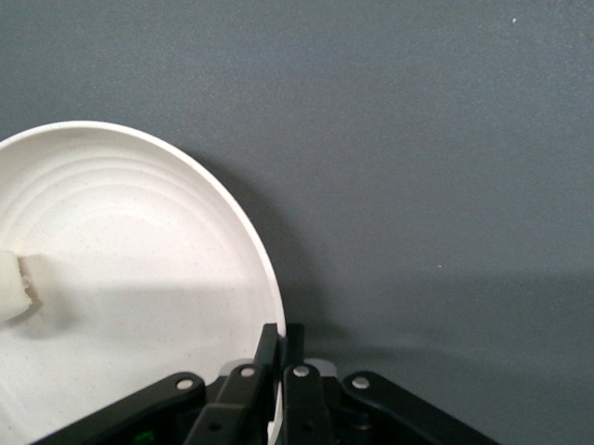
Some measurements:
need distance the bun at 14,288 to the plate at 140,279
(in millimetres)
roughly 65 millimetres
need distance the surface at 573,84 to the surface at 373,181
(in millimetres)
roughly 91 millimetres
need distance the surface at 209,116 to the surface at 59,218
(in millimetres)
roughly 90 millimetres
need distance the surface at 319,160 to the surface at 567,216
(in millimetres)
roughly 111 millimetres
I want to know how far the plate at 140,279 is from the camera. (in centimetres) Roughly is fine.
roughly 18 centimetres
